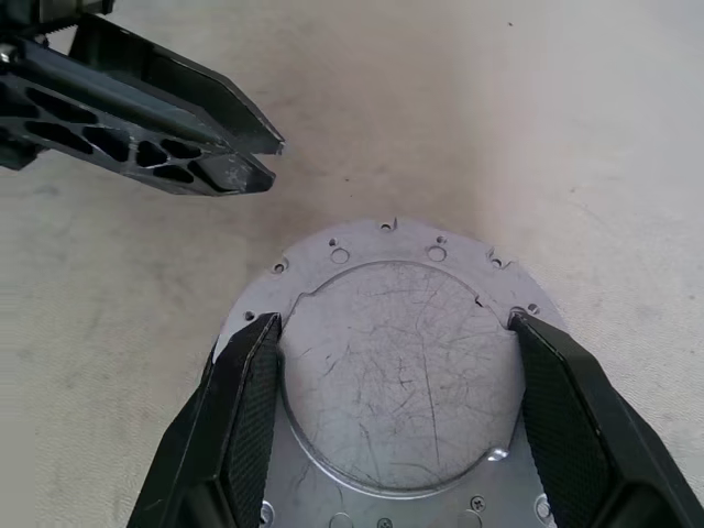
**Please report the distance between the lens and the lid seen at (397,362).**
Approximately 95 millimetres.

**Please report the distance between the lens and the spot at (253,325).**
Approximately 95 millimetres.

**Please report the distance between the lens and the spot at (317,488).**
Approximately 87 millimetres.

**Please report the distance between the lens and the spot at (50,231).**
Approximately 159 millimetres.

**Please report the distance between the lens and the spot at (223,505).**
Approximately 62 millimetres.

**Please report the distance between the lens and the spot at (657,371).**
Approximately 133 millimetres.

